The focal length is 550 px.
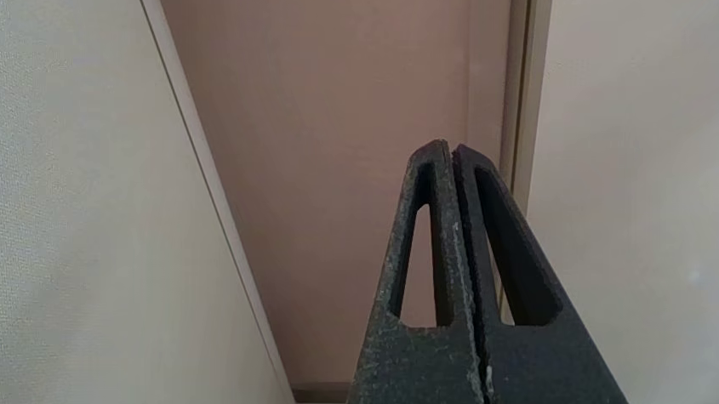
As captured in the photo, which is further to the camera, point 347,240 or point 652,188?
point 347,240

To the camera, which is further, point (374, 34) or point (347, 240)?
point (347, 240)

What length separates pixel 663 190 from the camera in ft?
1.691

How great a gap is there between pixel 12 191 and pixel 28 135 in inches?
1.06

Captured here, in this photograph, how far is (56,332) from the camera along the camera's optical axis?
0.902ft

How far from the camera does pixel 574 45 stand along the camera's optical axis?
43.3cm

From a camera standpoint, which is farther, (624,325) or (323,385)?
(323,385)

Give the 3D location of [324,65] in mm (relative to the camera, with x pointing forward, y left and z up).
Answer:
(540, 32, 134)

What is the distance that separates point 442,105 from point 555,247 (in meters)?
0.192

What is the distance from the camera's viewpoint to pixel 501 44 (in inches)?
19.09

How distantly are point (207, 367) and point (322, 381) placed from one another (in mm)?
507

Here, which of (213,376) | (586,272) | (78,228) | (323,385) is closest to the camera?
(78,228)

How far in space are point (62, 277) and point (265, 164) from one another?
354mm

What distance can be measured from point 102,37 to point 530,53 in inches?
12.60

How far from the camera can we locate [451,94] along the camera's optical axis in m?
0.549

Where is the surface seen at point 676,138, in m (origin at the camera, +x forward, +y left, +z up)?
(0.478, -0.290, 0.058)

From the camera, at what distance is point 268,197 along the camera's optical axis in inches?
25.76

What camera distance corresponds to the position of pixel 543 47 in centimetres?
44.0

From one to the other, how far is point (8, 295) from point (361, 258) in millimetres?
495

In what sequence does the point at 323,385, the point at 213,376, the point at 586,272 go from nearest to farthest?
the point at 213,376 → the point at 586,272 → the point at 323,385

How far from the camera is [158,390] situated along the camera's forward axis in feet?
1.194

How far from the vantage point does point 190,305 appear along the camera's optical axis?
409mm

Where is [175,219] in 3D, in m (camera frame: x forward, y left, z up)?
(0.390, 0.124, -0.012)
